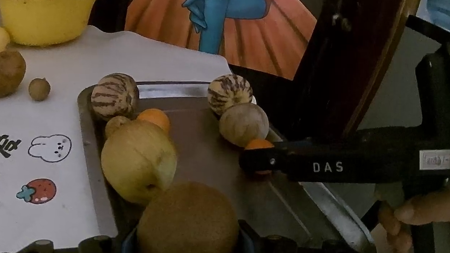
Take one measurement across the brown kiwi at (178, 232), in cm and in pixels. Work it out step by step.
Real size ≈ 4.8 cm
Opposite edges: (137, 230), (237, 237)
Apparent size = √((237 - 137)² + (237 - 230)²) = 100 px
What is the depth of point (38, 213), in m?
0.164
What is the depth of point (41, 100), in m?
0.274
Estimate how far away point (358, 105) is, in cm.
70.8
